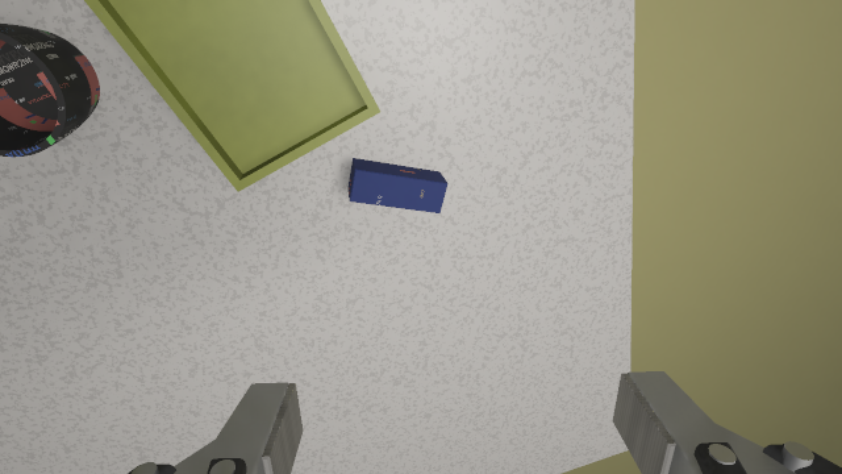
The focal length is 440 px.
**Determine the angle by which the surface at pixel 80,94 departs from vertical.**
4°

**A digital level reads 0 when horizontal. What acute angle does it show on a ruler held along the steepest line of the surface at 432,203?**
0°

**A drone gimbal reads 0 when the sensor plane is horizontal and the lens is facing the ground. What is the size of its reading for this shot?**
30°

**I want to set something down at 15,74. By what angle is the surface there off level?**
0°

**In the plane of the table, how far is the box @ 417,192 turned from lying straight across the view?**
13°

